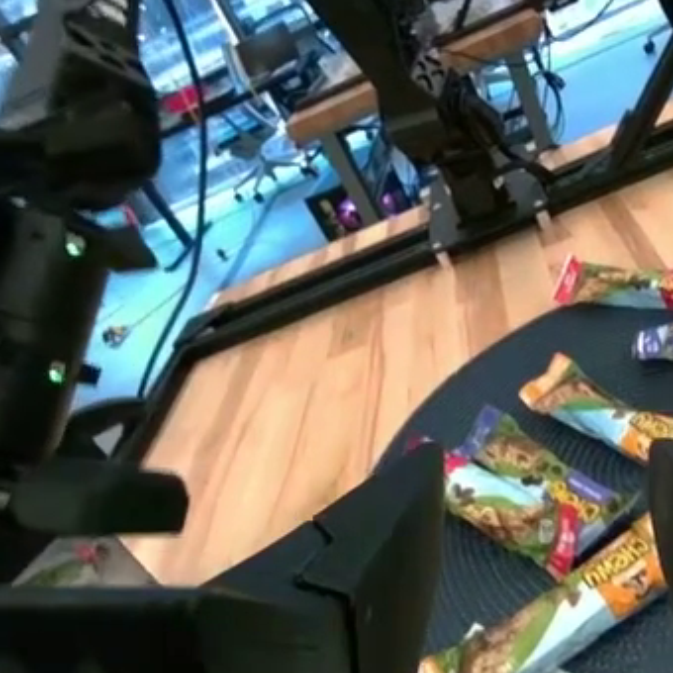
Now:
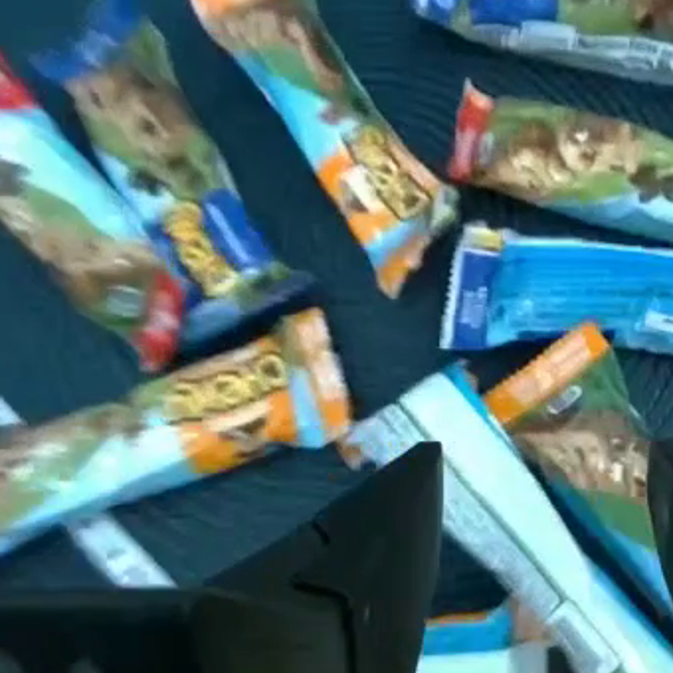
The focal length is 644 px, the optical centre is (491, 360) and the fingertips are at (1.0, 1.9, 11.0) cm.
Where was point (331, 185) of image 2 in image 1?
[632, 447]
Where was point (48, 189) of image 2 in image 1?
[488, 494]
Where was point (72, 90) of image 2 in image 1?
[477, 456]
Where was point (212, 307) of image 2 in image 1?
[589, 528]
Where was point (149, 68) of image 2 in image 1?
[512, 433]
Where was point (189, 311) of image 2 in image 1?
[578, 532]
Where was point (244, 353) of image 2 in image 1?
[619, 540]
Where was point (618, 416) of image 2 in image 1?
out of view
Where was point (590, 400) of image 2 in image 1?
out of view
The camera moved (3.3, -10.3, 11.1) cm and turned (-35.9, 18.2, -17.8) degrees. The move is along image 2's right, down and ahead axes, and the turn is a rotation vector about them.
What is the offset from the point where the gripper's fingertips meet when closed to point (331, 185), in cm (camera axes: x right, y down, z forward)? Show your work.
In image 1: (632, 447)
Lens distortion: small
With the camera's turn undone = (632, 447) rotated by (35.9, -18.2, 17.8) degrees = (458, 31)
Disparity in y = 31 - 185 = -154 px
Pixels from centre = 31 - 360 = -329 px
Depth = (focal length * move down - pixels from centre * move ahead) / disparity = (644 * (-10.3) - (-329) * 11.1) / (-154) = (-6633.2 - (-3651.9)) / (-154) = -2981.3 / (-154) = 19.4 cm
Right of the camera = (x - centre x) * depth / focal length = (331 - 491) * 19.4 / 644 = -4.8 cm
Down from the camera = (y - centre y) * depth / focal length = (185 - 360) * 19.4 / 644 = -5.3 cm
From the fingertips = (right, down, depth) - fingertips = (-4.8, -5.3, 19.4) - (1.0, 1.9, 11.0) = (-5.8, -7.2, 8.4) cm
Would the fingertips close on that exact spot? no
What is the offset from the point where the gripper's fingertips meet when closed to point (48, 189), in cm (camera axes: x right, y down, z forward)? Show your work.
In image 1: (488, 494)
Lens distortion: small
With the camera's turn undone = (488, 494) rotated by (35.9, -18.2, 17.8) degrees = (286, 24)
Disparity in x = 286 - 48 = 238 px
Pixels from centre = 286 - 491 = -205 px
Depth = (focal length * move right - pixels from centre * move ahead) / disparity = (644 * 3.3 - (-205) * 11.1) / 238 = (2125.2 - (-2275.5)) / 238 = 4400.7 / 238 = 18.5 cm
Right of the camera: about -12.9 cm
Down from the camera: about -5.0 cm
From the fingertips = (right, down, depth) - fingertips = (-12.9, -5.0, 18.5) - (1.0, 1.9, 11.0) = (-13.9, -6.9, 7.5) cm
Would the fingertips close on that exact spot? no
